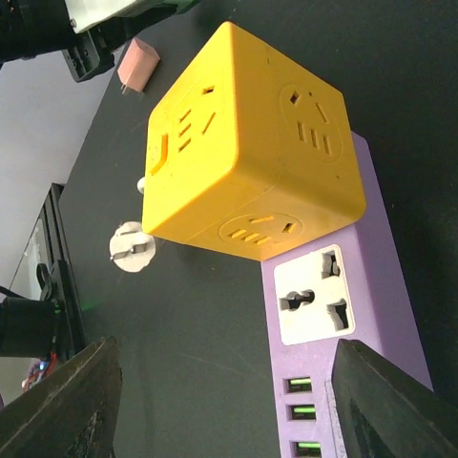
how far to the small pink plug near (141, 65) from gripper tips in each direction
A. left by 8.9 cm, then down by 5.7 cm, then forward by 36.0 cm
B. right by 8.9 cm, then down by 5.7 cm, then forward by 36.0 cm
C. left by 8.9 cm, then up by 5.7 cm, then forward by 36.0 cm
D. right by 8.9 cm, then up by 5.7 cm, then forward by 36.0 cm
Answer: C. left by 8.9 cm, then up by 5.7 cm, then forward by 36.0 cm
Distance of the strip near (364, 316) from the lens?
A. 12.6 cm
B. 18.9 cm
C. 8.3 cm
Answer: A. 12.6 cm
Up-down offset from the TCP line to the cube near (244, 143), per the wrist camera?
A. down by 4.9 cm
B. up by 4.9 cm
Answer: B. up by 4.9 cm
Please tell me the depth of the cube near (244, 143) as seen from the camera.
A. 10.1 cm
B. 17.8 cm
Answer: A. 10.1 cm
